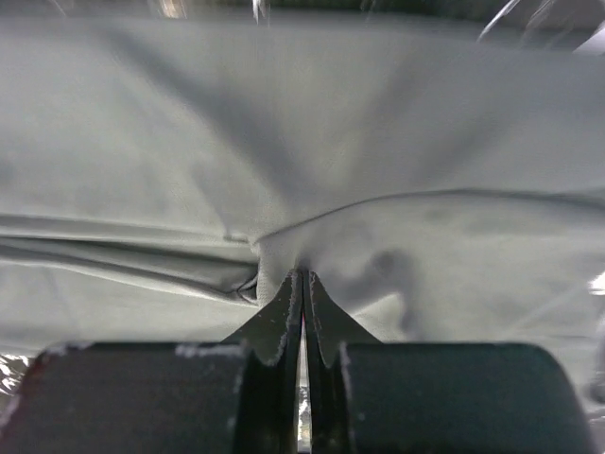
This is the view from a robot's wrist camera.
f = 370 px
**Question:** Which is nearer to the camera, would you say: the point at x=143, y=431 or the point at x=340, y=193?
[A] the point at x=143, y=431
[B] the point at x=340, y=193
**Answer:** A

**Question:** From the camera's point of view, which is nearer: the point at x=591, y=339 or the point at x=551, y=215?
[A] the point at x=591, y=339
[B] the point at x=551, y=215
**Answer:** B

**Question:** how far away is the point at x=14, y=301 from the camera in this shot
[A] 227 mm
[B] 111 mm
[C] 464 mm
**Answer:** A

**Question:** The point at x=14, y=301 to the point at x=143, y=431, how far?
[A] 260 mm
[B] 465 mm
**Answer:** A

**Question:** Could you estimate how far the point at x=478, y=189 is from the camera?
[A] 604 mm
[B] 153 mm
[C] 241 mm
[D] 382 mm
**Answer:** B

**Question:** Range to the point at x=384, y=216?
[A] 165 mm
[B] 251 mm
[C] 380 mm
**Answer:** A

